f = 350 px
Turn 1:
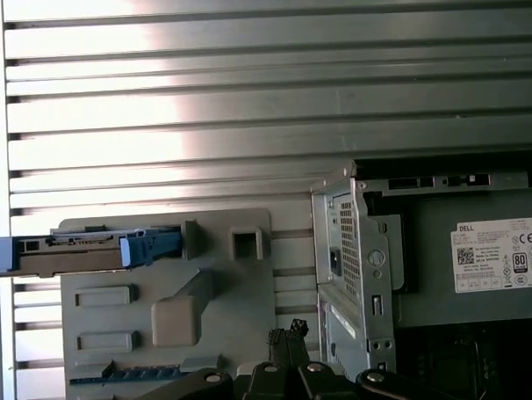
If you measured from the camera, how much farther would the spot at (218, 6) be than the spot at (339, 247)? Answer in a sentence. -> From the viewpoint, the spot at (218, 6) is farther than the spot at (339, 247) by approximately 6.6 cm.
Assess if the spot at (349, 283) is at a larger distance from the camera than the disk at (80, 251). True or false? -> True
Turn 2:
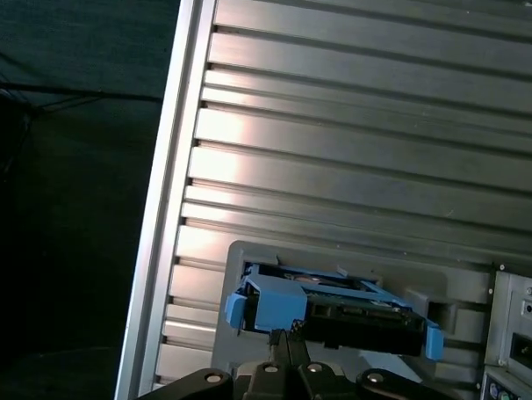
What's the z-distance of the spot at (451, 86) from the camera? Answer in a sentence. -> In this image, the depth of the spot at (451, 86) is roughly 35.3 cm.
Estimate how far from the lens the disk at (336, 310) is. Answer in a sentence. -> Seen from the camera, the disk at (336, 310) lies at a depth of 19.1 cm.
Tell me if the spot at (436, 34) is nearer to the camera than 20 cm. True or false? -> False
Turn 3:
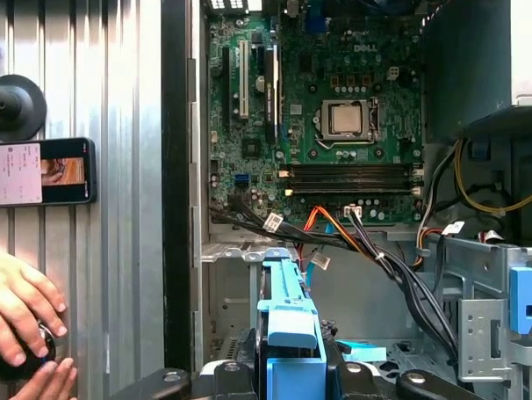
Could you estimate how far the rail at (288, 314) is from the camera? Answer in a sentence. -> Measured from the camera, the rail at (288, 314) is 13.1 cm away.
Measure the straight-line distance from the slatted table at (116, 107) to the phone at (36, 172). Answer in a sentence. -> The Euclidean distance from the slatted table at (116, 107) to the phone at (36, 172) measures 12.4 cm.
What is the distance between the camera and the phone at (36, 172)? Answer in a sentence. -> The camera is separated from the phone at (36, 172) by 41.6 cm.
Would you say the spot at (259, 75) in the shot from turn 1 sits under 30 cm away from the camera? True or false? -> False
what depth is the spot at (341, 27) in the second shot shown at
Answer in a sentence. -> Relative to the camera, the spot at (341, 27) in the second shot shown sits at a depth of 35.4 cm.
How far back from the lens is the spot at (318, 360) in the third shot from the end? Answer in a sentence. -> The depth of the spot at (318, 360) in the third shot from the end is 35.5 cm.
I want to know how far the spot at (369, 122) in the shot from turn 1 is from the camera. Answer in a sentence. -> Judging by eye, the spot at (369, 122) in the shot from turn 1 is 37.3 cm from the camera.
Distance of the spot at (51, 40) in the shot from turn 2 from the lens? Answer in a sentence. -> The spot at (51, 40) in the shot from turn 2 sits 117.0 cm from the camera.
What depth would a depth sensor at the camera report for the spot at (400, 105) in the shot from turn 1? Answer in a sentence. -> The depth of the spot at (400, 105) in the shot from turn 1 is 37.5 cm.
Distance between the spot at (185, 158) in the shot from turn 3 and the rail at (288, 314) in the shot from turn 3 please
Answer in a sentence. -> The straight-line distance between the spot at (185, 158) in the shot from turn 3 and the rail at (288, 314) in the shot from turn 3 is 15.2 cm.
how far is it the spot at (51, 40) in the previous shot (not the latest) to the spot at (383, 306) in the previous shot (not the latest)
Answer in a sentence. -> The estimated distance from the spot at (383, 306) in the previous shot (not the latest) to the spot at (51, 40) in the previous shot (not the latest) is 138.6 cm.
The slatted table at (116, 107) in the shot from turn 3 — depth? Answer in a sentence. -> Measured from the camera, the slatted table at (116, 107) in the shot from turn 3 is 42.5 cm away.
